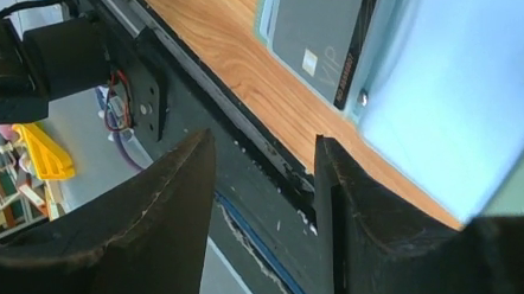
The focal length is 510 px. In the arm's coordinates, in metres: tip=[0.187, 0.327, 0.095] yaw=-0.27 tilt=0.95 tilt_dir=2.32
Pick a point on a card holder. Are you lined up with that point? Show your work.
Card holder: at (478, 59)
Spot straight below the gripper: (416, 75)
Gap right in the picture ≈ 0.023 m
Gap up in the picture ≈ 0.013 m
Picture right, in the arm's axes = (cos(yaw), sin(yaw)) = (cos(-0.27), sin(-0.27)) = (0.964, -0.267)
Picture up, in the arm's axes = (-sin(yaw), cos(yaw)) = (0.267, 0.964)
Move = gap right × picture right + gap up × picture up = 0.023 × (0.964, -0.267) + 0.013 × (0.267, 0.964) = (0.026, 0.006) m
New position = tip + move = (0.187, 0.327) + (0.026, 0.006) = (0.213, 0.333) m
Distance to move = √(0.026² + 0.006²) = 0.027 m
Lined up (within 0.02 m)? 0.027 ≥ 0.02, so no
